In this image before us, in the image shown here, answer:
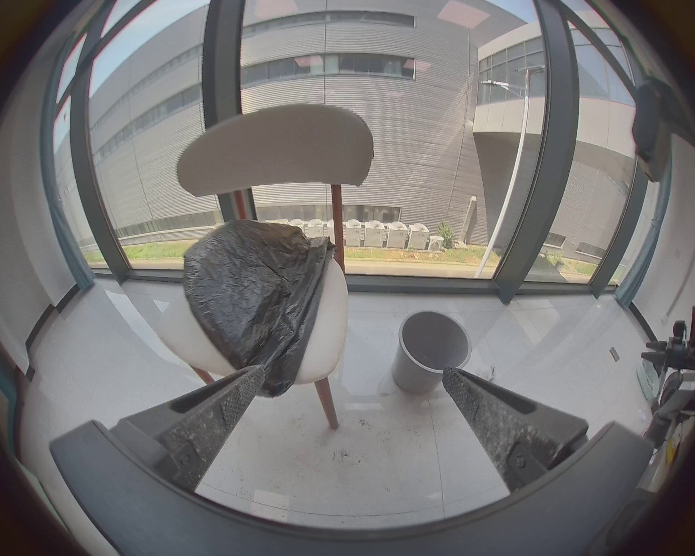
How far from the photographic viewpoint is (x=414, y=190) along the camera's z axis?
0.771m

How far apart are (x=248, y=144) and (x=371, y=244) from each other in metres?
0.746

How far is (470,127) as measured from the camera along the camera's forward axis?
56.6 centimetres

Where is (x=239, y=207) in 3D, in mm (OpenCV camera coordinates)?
(-327, -214, 503)

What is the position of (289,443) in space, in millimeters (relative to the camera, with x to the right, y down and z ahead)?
(-179, 512, 449)

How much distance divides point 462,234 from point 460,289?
31.9 cm

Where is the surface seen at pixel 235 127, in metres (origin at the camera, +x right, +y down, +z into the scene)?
(-0.207, -0.280, 0.258)

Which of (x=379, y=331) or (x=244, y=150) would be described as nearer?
(x=244, y=150)

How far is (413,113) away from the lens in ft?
1.852

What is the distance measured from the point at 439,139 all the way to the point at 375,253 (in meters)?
0.621

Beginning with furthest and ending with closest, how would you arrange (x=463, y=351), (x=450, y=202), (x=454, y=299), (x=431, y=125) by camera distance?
1. (x=454, y=299)
2. (x=450, y=202)
3. (x=431, y=125)
4. (x=463, y=351)

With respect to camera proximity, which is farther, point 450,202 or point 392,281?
point 392,281

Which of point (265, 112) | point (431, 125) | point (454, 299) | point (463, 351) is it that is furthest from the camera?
point (454, 299)

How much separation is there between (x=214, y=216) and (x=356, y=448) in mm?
1167

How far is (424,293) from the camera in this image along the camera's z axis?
101.7 cm

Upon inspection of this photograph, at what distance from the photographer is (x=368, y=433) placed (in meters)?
0.487

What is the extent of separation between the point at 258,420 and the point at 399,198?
40.67 inches

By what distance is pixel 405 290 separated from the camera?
3.310ft

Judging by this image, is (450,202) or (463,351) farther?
(450,202)

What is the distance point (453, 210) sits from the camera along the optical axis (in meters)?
0.811

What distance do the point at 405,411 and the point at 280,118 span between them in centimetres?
84.0

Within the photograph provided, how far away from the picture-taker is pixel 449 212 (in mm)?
819

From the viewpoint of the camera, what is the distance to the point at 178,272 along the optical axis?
40.68 inches
